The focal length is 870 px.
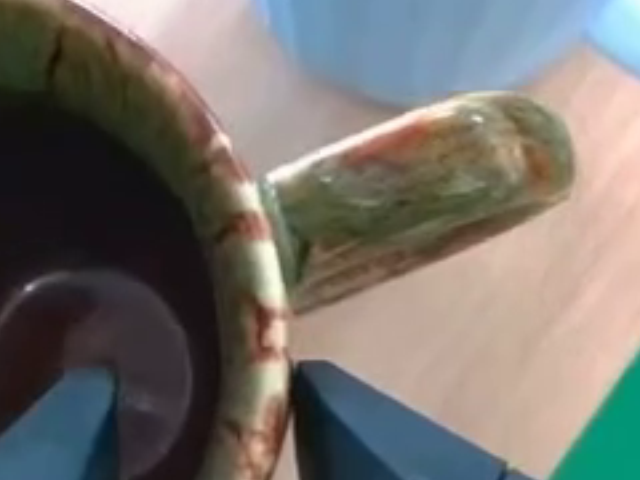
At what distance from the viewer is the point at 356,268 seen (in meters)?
0.13

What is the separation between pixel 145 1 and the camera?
22.0cm

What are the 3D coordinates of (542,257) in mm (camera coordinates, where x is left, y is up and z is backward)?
(-47, -4, -201)

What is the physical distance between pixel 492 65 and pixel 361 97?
0.04m

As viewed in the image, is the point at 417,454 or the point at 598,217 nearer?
the point at 417,454

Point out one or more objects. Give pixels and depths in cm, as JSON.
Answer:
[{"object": "rim wall", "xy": [246, 348], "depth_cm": 9.1}, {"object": "handle", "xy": [417, 172], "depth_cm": 12.5}]

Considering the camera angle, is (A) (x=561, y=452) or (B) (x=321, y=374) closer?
(B) (x=321, y=374)

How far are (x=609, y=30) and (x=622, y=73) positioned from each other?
2.2 centimetres

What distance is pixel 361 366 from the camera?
198mm

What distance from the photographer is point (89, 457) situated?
7.5 cm

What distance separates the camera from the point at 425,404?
0.20 metres

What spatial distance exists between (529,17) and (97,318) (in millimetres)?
97

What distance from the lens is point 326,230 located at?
126mm

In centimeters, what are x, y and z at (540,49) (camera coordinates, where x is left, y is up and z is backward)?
(-4.2, 3.7, -18.3)

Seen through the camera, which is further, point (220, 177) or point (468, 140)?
point (468, 140)

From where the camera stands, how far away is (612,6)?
0.19 m

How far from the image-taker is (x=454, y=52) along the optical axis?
0.566ft
